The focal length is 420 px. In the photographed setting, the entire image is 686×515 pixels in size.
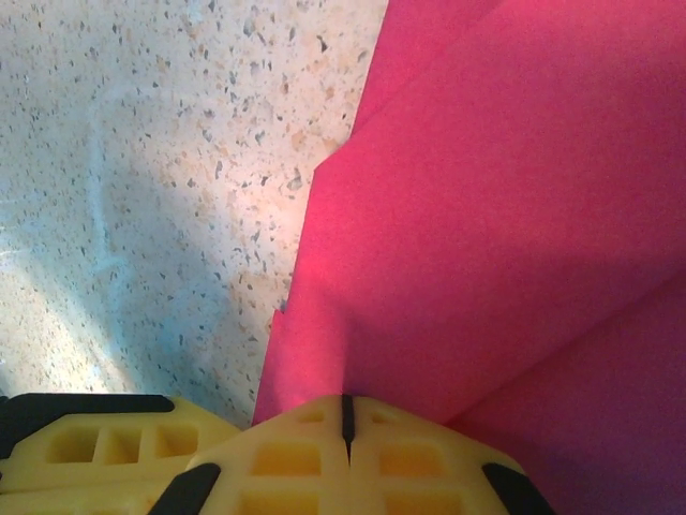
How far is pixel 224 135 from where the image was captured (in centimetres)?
10.3

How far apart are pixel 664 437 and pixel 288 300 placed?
72mm

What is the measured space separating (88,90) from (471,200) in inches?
5.56

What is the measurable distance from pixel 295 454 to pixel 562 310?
0.049 metres

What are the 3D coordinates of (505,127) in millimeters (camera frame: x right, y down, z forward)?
(23, -19, 60)

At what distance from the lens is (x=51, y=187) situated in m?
0.181

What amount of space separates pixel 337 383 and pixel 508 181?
5.6 cm

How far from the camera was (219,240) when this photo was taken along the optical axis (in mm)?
114

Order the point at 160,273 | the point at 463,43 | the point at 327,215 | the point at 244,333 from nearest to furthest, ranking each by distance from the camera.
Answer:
1. the point at 463,43
2. the point at 327,215
3. the point at 244,333
4. the point at 160,273

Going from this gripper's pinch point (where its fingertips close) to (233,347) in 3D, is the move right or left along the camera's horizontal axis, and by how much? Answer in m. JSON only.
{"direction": "left", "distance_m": 0.033}

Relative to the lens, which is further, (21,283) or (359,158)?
(21,283)

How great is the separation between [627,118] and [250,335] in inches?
3.73

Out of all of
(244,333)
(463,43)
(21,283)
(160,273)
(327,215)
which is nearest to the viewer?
(463,43)

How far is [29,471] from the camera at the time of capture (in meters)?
0.090

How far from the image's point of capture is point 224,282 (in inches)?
4.57

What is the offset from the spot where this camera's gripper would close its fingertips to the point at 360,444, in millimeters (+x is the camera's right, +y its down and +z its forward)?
(1, -5, -25)

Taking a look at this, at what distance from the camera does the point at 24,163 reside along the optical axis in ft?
0.648

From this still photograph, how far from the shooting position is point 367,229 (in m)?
0.078

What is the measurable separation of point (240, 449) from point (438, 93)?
6.5 centimetres

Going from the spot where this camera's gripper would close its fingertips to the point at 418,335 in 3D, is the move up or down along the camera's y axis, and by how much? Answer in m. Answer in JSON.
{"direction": "up", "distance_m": 0.021}

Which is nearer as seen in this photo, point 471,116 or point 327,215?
point 471,116

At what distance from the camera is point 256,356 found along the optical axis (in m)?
0.114

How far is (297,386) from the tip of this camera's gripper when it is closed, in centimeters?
1.6

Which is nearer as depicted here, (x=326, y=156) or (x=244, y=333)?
(x=326, y=156)

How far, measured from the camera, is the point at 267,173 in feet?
0.317

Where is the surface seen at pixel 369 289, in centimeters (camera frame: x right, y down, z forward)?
(0.5, 0.5, 8.1)

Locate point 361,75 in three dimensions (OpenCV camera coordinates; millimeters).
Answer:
(3, -34, 76)
